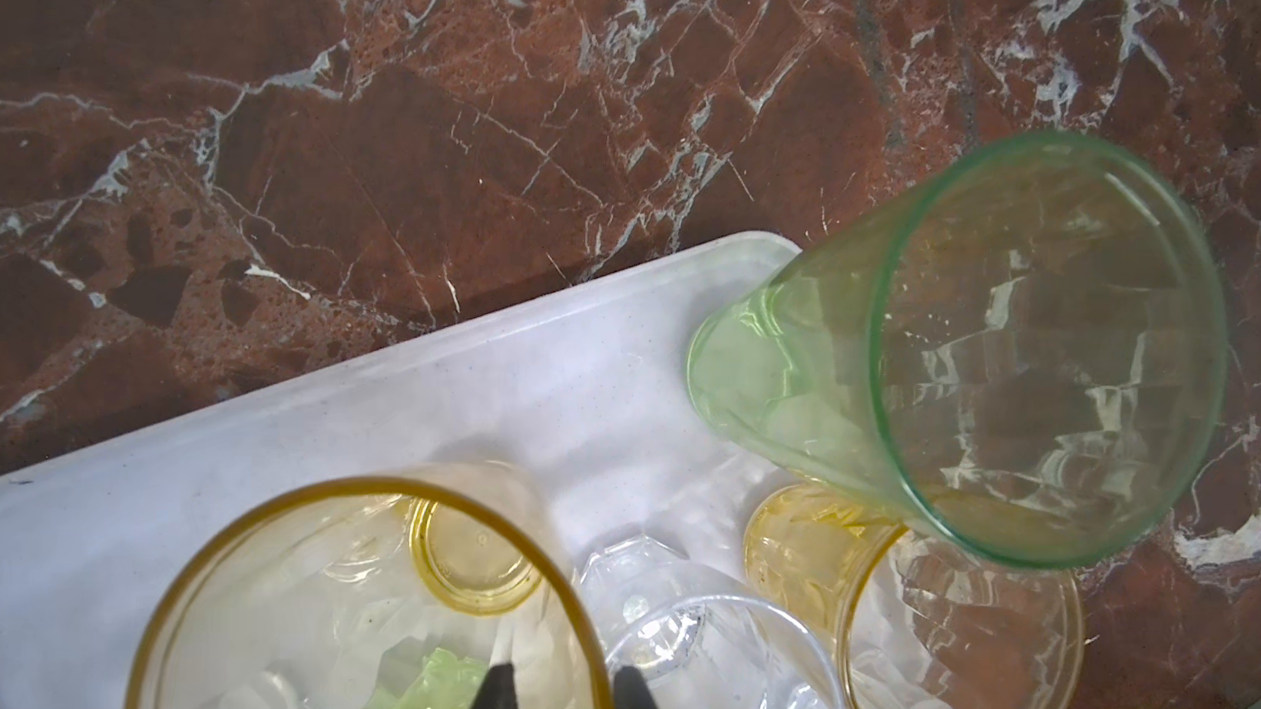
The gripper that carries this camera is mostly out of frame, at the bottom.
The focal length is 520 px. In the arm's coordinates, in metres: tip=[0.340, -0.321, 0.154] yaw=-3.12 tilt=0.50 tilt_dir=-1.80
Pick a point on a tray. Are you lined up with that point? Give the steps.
Tray: pixel (551, 388)
Spot straight below the gripper: (570, 695)
Error right in the picture ≈ 0.010 m, after correcting for the viewing angle (in raw pixels, the point is left of the landing spot)
Error up in the picture ≈ 0.059 m
Picture right, in the arm's axes = (cos(yaw), sin(yaw)) = (cos(-3.12), sin(-3.12)) = (-1.000, -0.022)
Picture up, in the arm's axes = (-sin(yaw), cos(yaw)) = (0.022, -1.000)
Move = error right × picture right + error up × picture up = 0.010 × (-1.000, -0.022) + 0.059 × (0.022, -1.000) = (-0.009, -0.059) m
Goal = tip + move = (0.340, -0.321) + (-0.009, -0.059) = (0.331, -0.380) m
Length of the move = √((-0.009)² + (-0.059)²) = 0.060 m
Lined up (within 0.02 m)? 0.060 ≥ 0.02, so no
